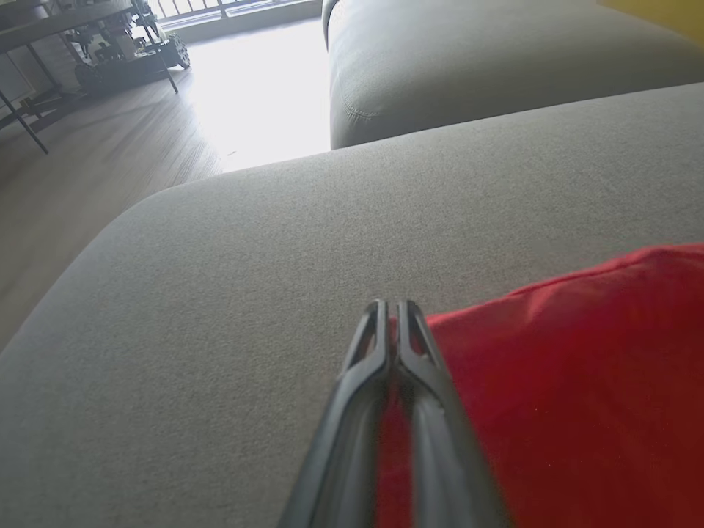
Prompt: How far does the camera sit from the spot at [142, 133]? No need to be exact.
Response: 159 cm

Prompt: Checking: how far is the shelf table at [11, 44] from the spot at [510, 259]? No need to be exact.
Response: 215 cm

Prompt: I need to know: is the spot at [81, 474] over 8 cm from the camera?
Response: Yes

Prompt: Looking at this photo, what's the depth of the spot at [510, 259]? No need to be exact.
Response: 17 cm

